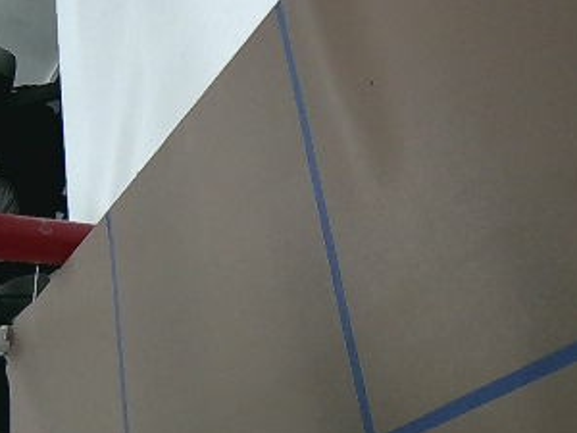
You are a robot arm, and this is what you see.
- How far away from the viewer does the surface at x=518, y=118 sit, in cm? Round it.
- The surface at x=518, y=118 lies at roughly 54 centimeters from the camera.
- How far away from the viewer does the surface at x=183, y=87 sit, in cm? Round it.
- The surface at x=183, y=87 lies at roughly 119 centimeters from the camera.
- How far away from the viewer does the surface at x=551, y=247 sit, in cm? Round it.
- The surface at x=551, y=247 lies at roughly 51 centimeters from the camera.
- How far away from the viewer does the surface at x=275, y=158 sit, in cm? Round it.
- The surface at x=275, y=158 lies at roughly 77 centimeters from the camera.
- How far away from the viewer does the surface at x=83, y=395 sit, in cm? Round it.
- The surface at x=83, y=395 lies at roughly 109 centimeters from the camera.
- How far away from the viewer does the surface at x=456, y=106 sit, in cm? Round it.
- The surface at x=456, y=106 lies at roughly 58 centimeters from the camera.
